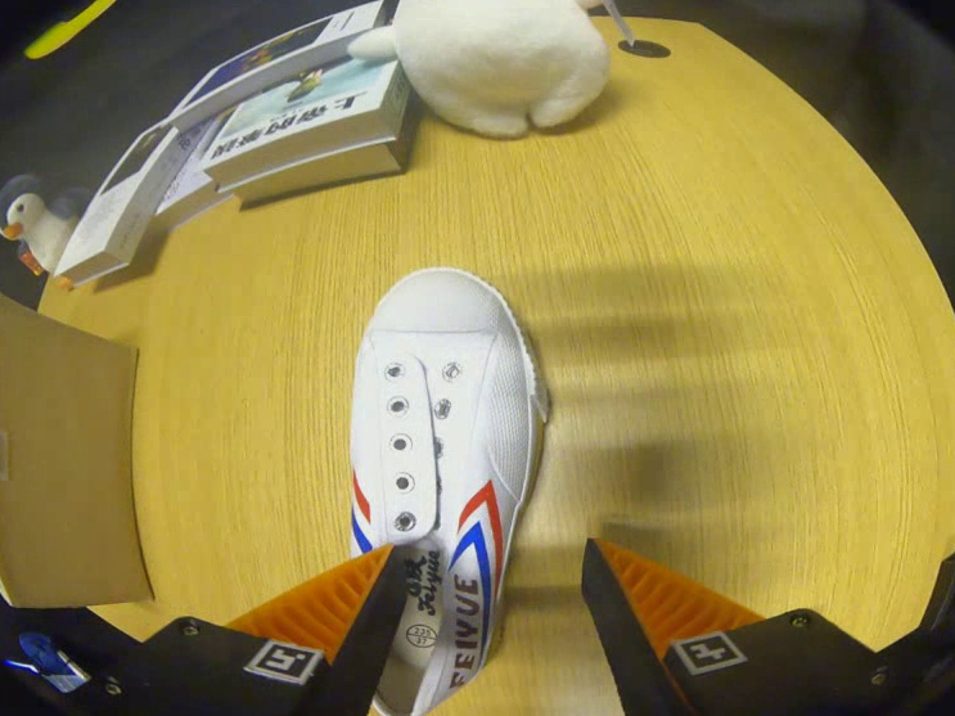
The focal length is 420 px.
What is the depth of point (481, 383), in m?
0.176
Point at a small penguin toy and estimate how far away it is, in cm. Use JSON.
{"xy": [514, 86], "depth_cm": 21.1}
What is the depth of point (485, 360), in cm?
17.9
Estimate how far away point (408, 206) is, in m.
0.270
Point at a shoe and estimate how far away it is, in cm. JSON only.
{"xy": [446, 382], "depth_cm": 17.8}
